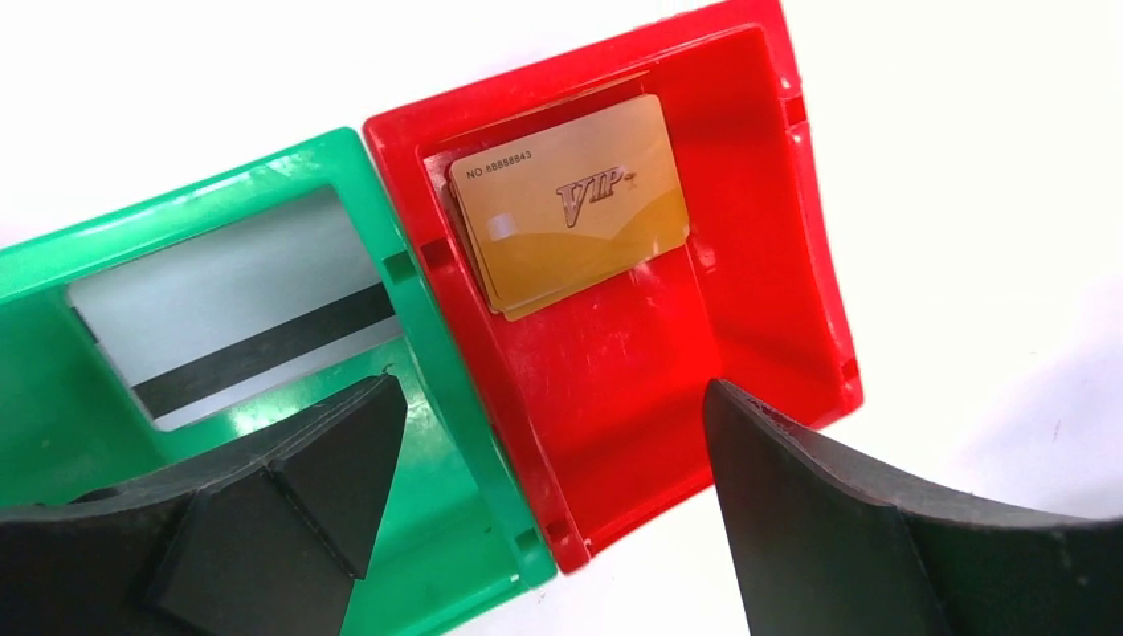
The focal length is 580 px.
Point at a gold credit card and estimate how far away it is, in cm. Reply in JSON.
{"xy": [567, 192], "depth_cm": 21.8}
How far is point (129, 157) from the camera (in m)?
0.184
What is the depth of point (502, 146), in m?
0.207
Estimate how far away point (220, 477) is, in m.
0.080
